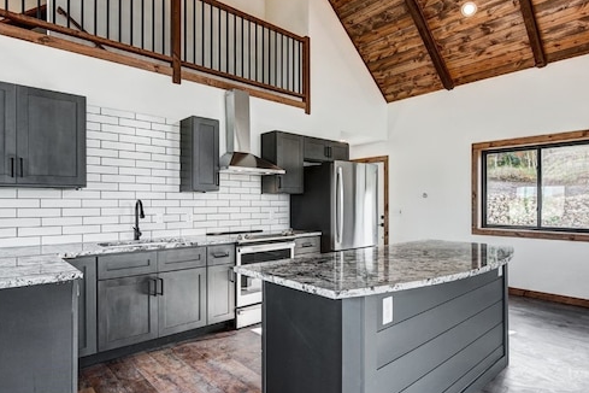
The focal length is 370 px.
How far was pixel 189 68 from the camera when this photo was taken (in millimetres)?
4231

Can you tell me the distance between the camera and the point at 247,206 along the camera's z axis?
4.72 m

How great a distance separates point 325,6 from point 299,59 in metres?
1.02

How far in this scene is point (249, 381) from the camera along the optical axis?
103 inches

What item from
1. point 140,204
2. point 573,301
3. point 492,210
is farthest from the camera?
point 492,210

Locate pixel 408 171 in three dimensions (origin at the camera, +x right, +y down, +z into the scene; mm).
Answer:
(1935, -405, 6287)

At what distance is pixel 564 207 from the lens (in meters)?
4.73

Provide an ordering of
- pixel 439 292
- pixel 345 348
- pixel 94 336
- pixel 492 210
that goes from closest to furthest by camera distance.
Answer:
pixel 345 348 < pixel 439 292 < pixel 94 336 < pixel 492 210

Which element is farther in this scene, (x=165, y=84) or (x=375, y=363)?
(x=165, y=84)

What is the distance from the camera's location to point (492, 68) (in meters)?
5.37

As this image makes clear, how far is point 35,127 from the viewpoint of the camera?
290 centimetres

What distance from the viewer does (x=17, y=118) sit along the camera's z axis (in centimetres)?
283

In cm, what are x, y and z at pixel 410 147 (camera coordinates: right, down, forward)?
(195, -81, 630)

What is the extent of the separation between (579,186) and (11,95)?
5.94m

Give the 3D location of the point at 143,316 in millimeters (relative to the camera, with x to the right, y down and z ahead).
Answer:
(-1266, 1015, 3116)

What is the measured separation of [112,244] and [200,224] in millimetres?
1134

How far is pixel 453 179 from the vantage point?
18.8 feet

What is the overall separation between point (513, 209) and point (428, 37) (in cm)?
269

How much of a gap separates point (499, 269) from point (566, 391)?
897mm

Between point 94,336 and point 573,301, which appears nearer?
point 94,336

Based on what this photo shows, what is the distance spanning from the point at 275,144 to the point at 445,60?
2.97 m

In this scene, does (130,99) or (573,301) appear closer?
(130,99)

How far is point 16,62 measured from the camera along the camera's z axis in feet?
10.5
